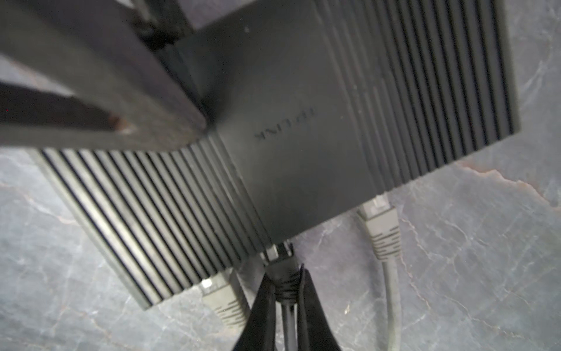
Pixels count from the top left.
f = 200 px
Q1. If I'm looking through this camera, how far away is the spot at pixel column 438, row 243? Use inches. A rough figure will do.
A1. Depth: 4in.

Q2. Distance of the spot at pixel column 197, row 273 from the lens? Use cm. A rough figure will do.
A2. Somewhere near 6cm.

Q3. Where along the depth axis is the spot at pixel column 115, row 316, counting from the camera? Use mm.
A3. Close to 98mm.

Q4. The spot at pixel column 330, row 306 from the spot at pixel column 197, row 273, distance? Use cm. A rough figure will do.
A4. Best guess: 8cm.

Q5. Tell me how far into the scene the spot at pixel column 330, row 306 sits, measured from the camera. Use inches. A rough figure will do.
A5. Approximately 4in.

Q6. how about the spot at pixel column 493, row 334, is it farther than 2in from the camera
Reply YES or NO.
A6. YES

